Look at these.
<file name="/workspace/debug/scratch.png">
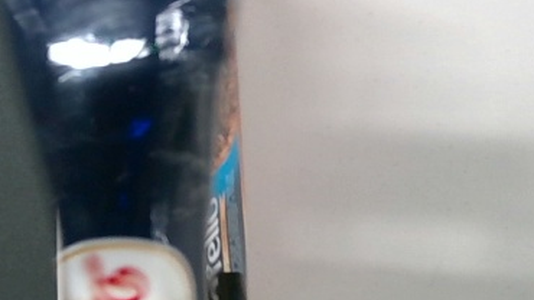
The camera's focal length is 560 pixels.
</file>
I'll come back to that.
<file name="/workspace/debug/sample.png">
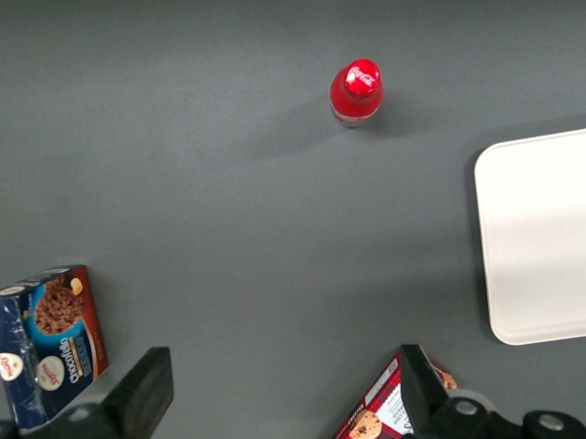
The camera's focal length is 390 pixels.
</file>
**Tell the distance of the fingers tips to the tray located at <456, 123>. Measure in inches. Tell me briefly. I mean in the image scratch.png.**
Close to 5.0 inches.

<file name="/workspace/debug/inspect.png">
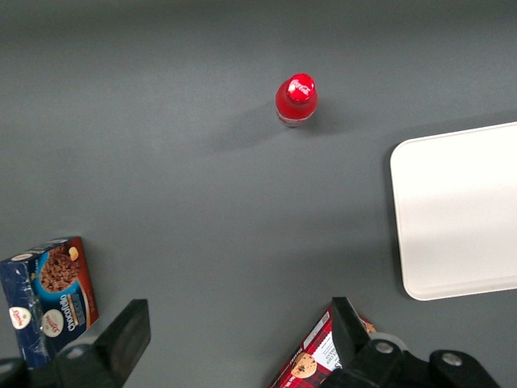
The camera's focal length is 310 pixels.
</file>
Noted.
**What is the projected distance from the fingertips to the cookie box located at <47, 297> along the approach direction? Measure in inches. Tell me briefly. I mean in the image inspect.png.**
About 10.9 inches.

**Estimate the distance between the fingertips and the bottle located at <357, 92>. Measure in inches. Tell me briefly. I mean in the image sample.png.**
9.5 inches from the fingertips.

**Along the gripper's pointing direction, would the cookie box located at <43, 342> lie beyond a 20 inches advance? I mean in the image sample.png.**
no

